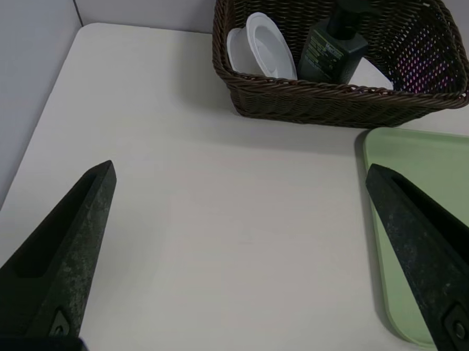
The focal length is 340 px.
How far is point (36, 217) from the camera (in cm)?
38.0
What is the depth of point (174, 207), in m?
0.394
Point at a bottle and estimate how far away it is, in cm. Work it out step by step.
Pixel: (334, 48)
Endpoints: (310, 30), (366, 50)
Size in pixels = sqrt((366 - 310)^2 + (50 - 30)^2) = 59 px
Physical size: about 6.7 cm
Distance from the camera = focal length * physical size / size in pixels = 340 * 6.7 / 59 = 38.6 cm
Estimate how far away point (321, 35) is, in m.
0.383
